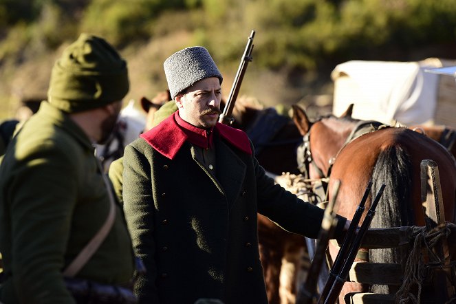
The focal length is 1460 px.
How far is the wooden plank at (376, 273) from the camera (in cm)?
646.9
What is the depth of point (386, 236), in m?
6.363
